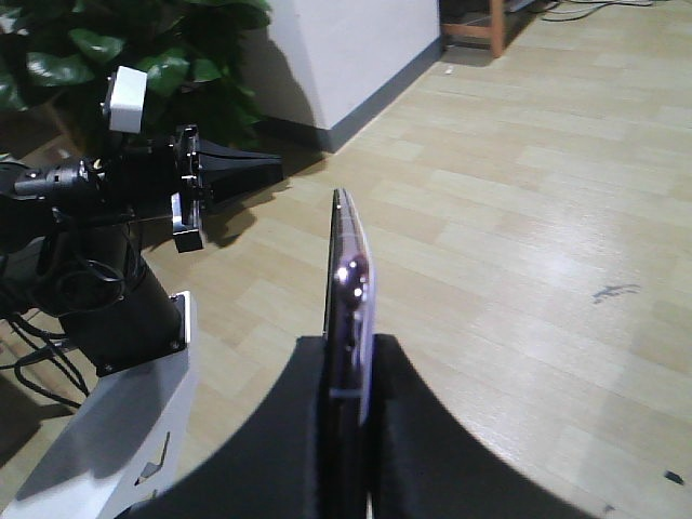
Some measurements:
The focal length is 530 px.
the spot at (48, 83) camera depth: 1.372m.
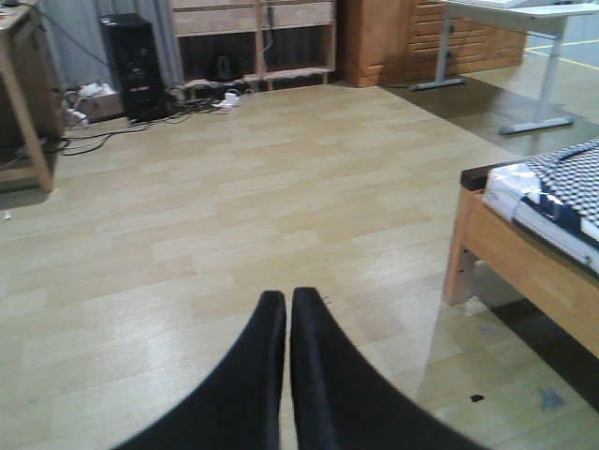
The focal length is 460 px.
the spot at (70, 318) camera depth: 1.454m.
